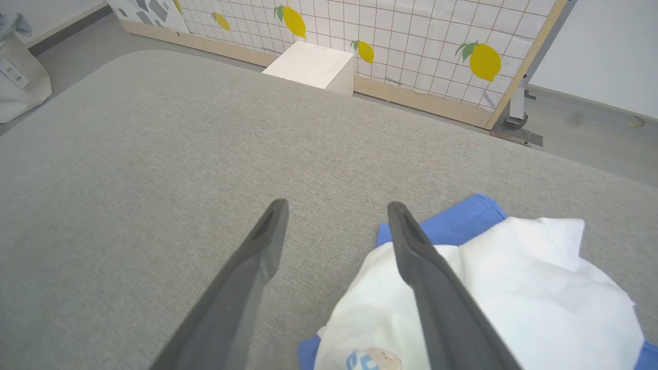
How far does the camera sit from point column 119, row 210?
~254 millimetres

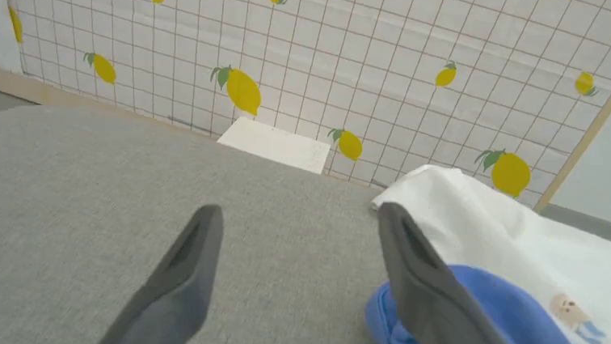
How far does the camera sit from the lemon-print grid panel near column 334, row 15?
~771 millimetres

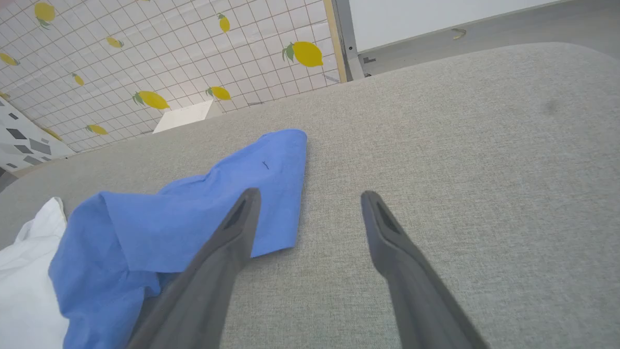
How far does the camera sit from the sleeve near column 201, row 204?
~191 millimetres

